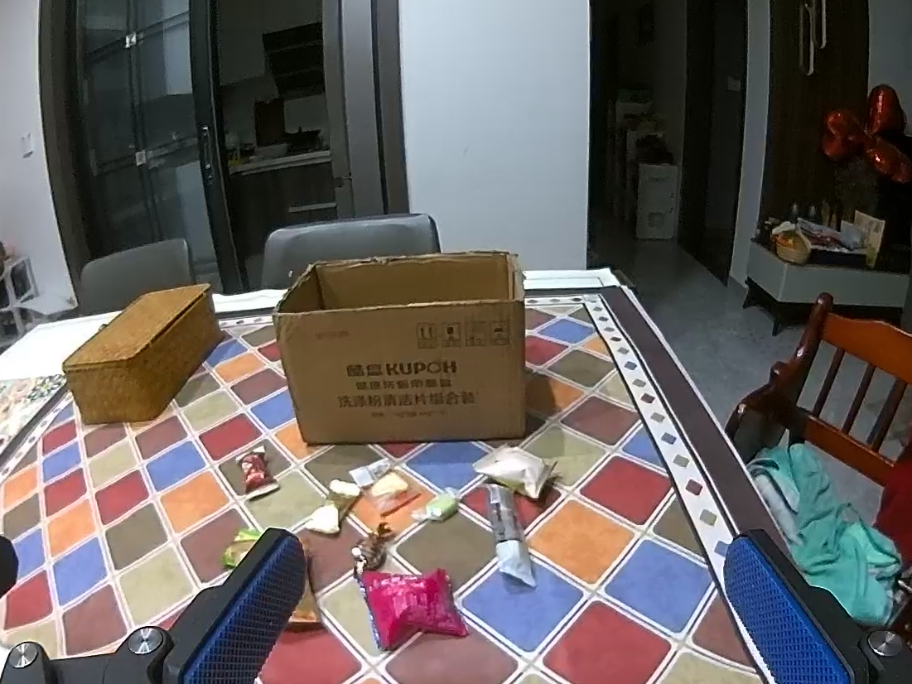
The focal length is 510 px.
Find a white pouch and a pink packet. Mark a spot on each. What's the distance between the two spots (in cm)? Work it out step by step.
White pouch: at (518, 470), depth: about 43.3 cm
Pink packet: at (416, 606), depth: about 31.0 cm
Gap across the image: about 9.9 cm
Depth gap = 43.3 - 31.0 = 12.3 cm
Straight-line distance = sqrt(gap across the image^2 + depth gap^2) = sqrt(9.9^2 + 12.3^2) = 15.8 cm
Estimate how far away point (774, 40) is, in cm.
187.7
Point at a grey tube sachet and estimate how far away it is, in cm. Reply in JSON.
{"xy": [508, 535], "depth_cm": 38.1}
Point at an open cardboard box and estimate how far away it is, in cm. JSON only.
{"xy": [409, 355], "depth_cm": 45.0}
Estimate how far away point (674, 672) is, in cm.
28.6
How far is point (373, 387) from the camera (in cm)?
46.6
